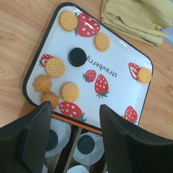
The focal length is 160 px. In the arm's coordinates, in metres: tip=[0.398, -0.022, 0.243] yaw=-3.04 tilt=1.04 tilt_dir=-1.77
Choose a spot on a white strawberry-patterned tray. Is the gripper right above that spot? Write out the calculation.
White strawberry-patterned tray: at (122, 90)
Spot straight below the gripper: (30, 102)
Gap right in the picture ≈ 0.266 m
Gap up in the picture ≈ 0.041 m
Picture right, in the arm's axes = (cos(yaw), sin(yaw)) = (cos(-3.04), sin(-3.04)) = (-0.995, -0.101)
Picture up, in the arm's axes = (-sin(yaw), cos(yaw)) = (0.101, -0.995)
Move = gap right × picture right + gap up × picture up = 0.266 × (-0.995, -0.101) + 0.041 × (0.101, -0.995) = (-0.261, -0.068) m
Goal = tip + move = (0.398, -0.022) + (-0.261, -0.068) = (0.137, -0.090) m
Length of the move = √((-0.261)² + (-0.068)²) = 0.270 m
Lined up (within 0.02 m)? 0.270 ≥ 0.02, so no
